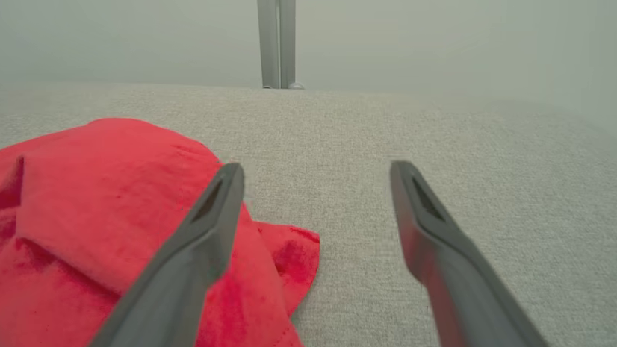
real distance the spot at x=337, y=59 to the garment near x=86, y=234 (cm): 68.4
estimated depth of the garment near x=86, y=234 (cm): 15.5
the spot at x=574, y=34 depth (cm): 70.3
